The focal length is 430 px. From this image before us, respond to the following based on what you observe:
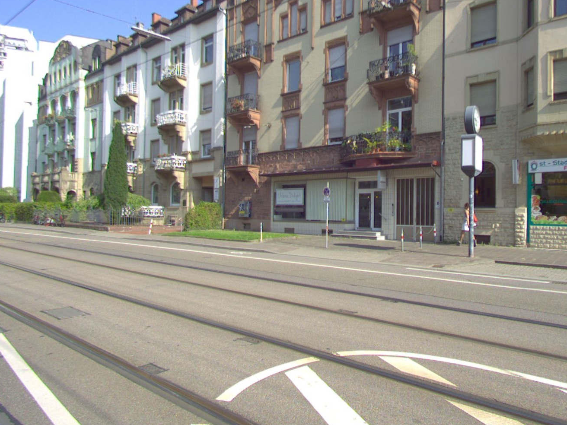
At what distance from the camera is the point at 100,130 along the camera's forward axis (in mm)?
45517

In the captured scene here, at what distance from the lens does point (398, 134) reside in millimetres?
20647

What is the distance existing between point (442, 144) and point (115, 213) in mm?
22666

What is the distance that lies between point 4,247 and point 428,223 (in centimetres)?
1799

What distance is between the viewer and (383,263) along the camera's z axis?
14210 mm

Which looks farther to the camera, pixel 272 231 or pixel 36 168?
pixel 36 168

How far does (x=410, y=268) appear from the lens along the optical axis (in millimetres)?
13410

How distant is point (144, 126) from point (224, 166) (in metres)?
12.5

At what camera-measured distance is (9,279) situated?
30.5ft

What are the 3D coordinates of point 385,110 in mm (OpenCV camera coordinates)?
(5272, -5138, 21784)

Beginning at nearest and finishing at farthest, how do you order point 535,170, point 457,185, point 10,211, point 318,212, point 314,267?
1. point 314,267
2. point 535,170
3. point 457,185
4. point 318,212
5. point 10,211

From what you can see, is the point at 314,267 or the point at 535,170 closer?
the point at 314,267

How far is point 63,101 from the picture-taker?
172 ft

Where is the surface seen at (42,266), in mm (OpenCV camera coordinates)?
(-6076, 1332, 11552)

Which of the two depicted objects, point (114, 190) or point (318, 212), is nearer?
point (318, 212)

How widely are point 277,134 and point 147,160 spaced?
16.3m

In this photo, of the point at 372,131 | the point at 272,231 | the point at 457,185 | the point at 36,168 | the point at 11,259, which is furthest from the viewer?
the point at 36,168

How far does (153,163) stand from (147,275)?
3043 cm

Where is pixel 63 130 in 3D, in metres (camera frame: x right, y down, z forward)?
(-25.41, -9.38, 52.32)

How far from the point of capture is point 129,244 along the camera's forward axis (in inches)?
839

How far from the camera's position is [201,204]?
34073 mm

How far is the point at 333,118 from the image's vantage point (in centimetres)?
2425

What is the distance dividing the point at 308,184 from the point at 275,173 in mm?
2866
